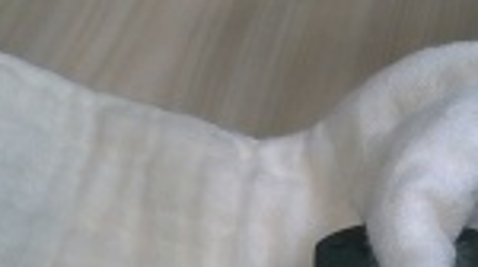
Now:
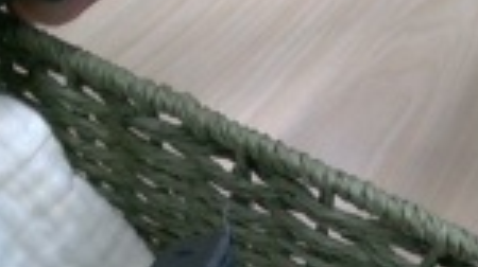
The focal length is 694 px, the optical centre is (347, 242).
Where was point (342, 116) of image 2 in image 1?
out of view
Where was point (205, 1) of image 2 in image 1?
out of view
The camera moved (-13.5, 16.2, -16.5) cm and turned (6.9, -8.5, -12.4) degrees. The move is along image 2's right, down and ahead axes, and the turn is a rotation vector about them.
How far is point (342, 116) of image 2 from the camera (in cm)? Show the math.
Match in image 1: out of view, so can't triangulate
Estimated depth: about 33.8 cm
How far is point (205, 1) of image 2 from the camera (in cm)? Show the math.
Match in image 1: out of view, so can't triangulate
Estimated depth: about 37.5 cm
